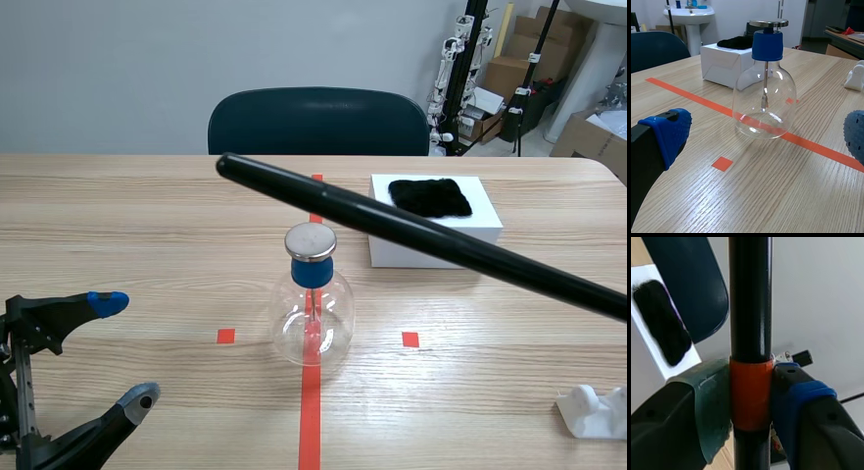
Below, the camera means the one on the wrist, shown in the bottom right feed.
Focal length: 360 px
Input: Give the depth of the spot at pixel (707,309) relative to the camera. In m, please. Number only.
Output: 0.729
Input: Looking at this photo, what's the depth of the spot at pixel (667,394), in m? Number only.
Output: 0.099
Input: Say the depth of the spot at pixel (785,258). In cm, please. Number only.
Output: 166.0
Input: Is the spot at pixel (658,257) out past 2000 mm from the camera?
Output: No.
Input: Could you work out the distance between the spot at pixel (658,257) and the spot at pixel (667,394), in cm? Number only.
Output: 65.7
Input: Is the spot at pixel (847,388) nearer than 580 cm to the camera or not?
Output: Yes.
